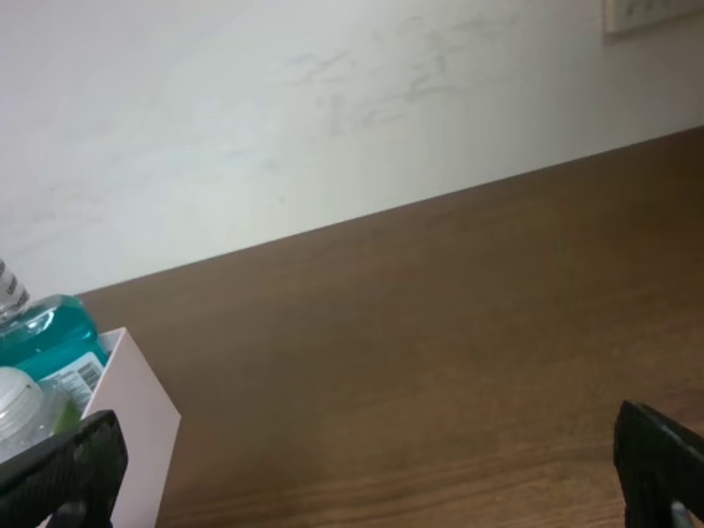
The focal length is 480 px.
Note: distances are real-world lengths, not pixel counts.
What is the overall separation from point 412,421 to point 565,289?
17.5 centimetres

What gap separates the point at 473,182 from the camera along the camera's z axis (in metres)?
0.62

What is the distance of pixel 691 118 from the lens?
1.950 feet

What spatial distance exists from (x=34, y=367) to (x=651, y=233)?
1.615 ft

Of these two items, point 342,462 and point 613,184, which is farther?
point 613,184

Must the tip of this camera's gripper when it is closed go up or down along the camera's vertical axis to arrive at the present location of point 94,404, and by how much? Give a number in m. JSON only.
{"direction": "down", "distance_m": 0.046}

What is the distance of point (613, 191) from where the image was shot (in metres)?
0.51

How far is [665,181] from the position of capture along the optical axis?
49.9 centimetres

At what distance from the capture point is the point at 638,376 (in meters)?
0.30

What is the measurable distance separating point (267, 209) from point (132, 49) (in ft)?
0.77

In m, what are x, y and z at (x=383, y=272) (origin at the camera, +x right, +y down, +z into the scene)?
(0.032, 0.008, 0.489)

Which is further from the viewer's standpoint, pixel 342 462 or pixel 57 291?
pixel 57 291

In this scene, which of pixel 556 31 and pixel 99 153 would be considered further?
pixel 99 153

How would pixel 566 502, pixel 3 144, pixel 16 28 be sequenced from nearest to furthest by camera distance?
pixel 566 502 → pixel 16 28 → pixel 3 144

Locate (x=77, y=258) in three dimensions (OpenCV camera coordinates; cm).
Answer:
(-37.0, -0.7, 63.5)

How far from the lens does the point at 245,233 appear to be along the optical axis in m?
0.63

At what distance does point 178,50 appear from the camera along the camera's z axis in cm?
52.3

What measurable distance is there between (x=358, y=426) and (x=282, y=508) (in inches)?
2.78

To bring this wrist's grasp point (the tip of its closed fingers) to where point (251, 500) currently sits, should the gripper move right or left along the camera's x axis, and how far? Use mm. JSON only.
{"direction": "left", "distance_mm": 62}

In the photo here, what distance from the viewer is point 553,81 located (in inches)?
22.12

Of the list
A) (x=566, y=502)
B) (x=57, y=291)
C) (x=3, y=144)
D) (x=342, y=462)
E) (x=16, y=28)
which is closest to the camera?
(x=566, y=502)

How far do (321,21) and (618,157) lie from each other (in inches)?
15.30

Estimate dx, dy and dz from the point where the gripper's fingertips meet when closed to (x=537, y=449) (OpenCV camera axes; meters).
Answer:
(0.107, 0.072, 0.177)

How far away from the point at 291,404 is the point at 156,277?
0.36 m

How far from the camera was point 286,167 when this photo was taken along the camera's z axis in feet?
1.95

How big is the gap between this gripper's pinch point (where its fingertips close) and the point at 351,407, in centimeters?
25.4

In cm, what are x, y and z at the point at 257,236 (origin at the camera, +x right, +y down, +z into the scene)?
(-12.6, -3.6, 63.5)
